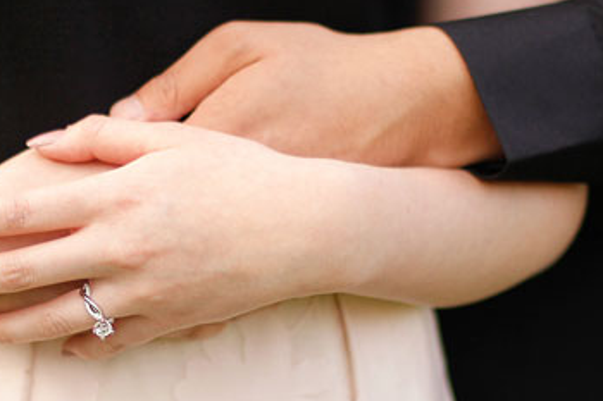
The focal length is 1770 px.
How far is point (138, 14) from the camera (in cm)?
74.2
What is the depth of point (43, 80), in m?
0.745
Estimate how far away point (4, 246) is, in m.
0.716
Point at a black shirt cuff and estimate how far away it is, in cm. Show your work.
Location: (541, 88)
Edge pixels: (515, 11), (574, 179)
Apparent size = √((574 − 515)² + (179 − 11)²) = 178 px
Actual size ≈ 7.5 cm
Depth = focal length × actual size / apparent size = 1770 × 7.5 / 178 = 74.6 cm
